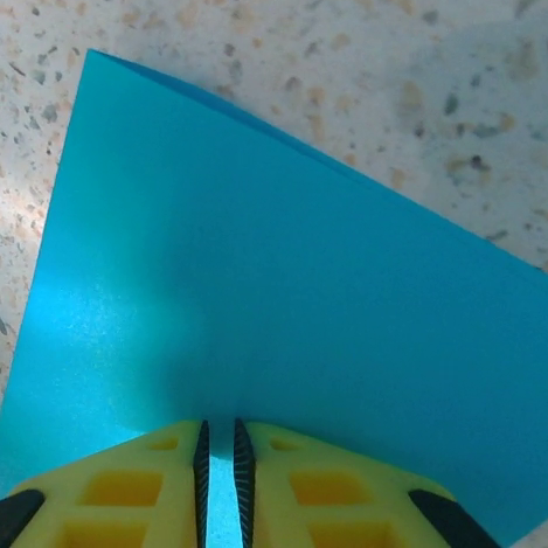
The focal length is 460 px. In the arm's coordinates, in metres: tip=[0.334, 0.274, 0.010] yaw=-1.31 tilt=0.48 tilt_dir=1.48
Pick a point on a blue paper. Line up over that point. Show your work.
Blue paper: pixel (227, 274)
Going straight down, the gripper lands at: (223, 442)
Error right in the image ≈ 0.001 m
Error up in the image ≈ 0.036 m
Image right, in the arm's axes = (cos(yaw), sin(yaw)) = (cos(-1.31), sin(-1.31)) = (0.258, -0.966)
Image up, in the arm's axes = (-sin(yaw), cos(yaw)) = (0.966, 0.258)
Move = error right × image right + error up × image up = 0.001 × (0.258, -0.966) + 0.036 × (0.966, 0.258) = (0.035, 0.008) m
Goal = tip + move = (0.334, 0.274) + (0.035, 0.008) = (0.369, 0.282) m
Distance to move = √(0.035² + 0.008²) = 0.036 m
Lined up before the move (within 0.02 m)? 0.036 ≥ 0.02, so no
